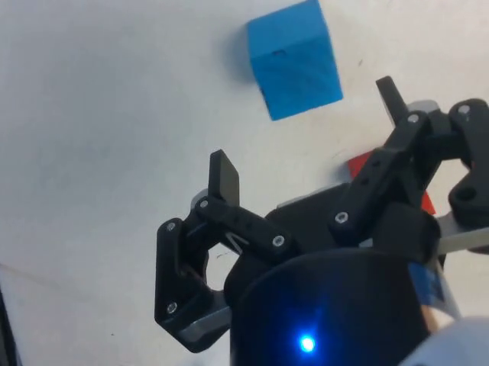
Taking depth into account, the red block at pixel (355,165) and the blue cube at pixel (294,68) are 14.0 cm apart.
